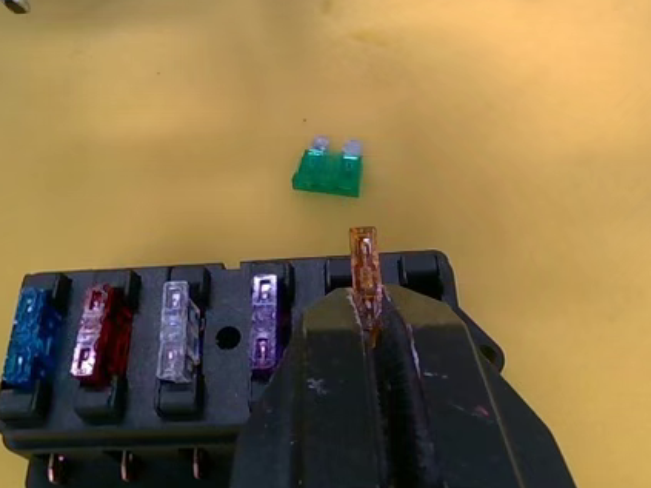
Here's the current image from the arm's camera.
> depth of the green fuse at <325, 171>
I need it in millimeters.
162 millimeters.
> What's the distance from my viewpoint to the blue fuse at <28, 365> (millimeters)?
118 millimeters.
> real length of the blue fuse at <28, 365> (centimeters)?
2.1 centimeters.
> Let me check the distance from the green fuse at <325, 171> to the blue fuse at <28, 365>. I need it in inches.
3.4 inches.
